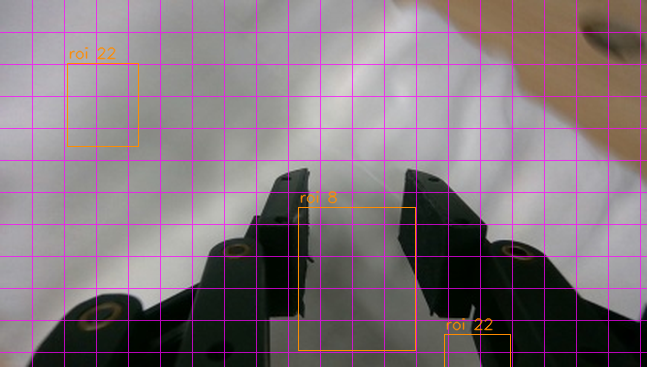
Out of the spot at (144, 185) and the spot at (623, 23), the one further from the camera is the spot at (623, 23).
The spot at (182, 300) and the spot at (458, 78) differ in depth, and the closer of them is the spot at (182, 300).
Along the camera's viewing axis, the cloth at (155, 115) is 18 cm out.
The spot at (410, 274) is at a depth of 15 cm.
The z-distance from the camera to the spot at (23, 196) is 15 cm.
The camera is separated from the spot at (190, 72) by 19 cm.
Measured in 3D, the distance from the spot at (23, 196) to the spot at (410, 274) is 18 cm.
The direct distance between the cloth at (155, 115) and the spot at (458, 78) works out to 18 cm.
